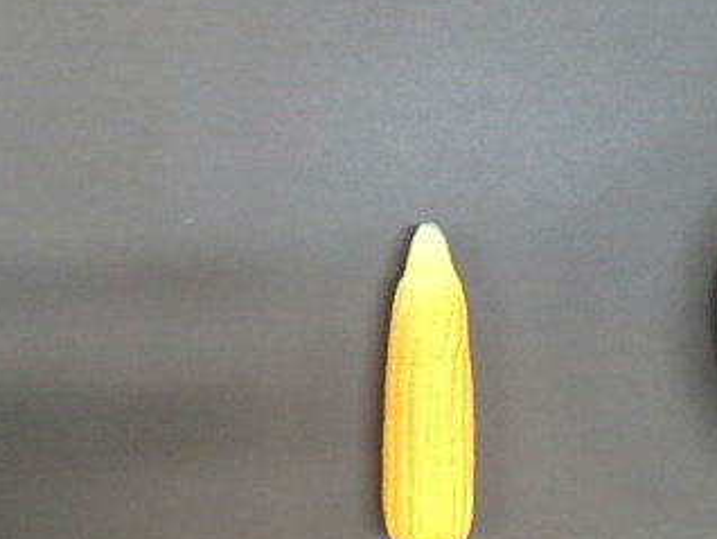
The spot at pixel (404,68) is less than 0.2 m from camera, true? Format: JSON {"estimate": false}
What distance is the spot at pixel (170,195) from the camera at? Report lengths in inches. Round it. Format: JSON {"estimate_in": 19}
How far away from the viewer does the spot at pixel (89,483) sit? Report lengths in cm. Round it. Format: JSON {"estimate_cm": 51}
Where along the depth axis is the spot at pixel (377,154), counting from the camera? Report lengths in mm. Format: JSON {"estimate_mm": 495}
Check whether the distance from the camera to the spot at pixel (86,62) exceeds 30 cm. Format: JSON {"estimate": true}
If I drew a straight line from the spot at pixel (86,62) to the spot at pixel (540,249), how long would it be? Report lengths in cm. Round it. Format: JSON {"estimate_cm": 28}
